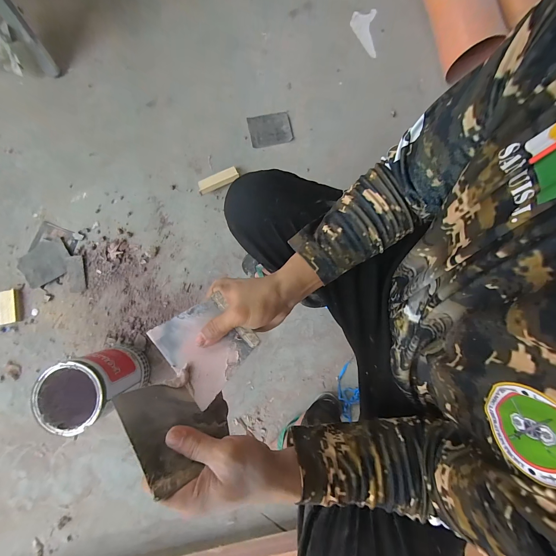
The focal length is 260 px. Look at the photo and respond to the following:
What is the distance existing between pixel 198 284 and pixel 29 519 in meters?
0.79

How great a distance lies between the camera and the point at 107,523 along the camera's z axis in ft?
2.27

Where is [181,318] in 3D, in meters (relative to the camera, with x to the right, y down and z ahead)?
(-0.119, 0.050, 0.314)

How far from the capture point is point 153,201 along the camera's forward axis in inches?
32.73

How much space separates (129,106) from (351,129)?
2.510 ft

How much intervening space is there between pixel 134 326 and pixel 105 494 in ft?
1.49

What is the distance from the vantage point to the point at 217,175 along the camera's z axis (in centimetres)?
81.0

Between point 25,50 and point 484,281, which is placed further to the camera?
point 25,50

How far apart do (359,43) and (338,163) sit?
0.43 m

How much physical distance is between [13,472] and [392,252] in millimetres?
1139

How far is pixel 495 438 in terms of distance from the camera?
197mm

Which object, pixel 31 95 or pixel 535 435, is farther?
pixel 31 95

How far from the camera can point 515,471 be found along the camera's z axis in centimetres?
18.1

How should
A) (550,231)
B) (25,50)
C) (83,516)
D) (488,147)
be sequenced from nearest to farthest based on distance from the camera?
1. (550,231)
2. (488,147)
3. (83,516)
4. (25,50)

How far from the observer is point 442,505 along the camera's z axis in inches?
10.27

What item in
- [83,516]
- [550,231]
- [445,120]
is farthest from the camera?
[83,516]

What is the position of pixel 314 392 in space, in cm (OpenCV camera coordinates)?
(10.9, 34.2, 76.4)

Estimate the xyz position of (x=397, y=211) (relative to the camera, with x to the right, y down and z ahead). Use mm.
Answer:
(155, -86, 331)

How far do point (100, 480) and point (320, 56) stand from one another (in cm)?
149.1

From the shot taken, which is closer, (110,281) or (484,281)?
(484,281)

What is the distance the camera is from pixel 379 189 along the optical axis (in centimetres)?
33.3

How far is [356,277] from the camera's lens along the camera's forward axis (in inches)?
16.54

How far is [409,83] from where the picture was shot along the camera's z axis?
881mm
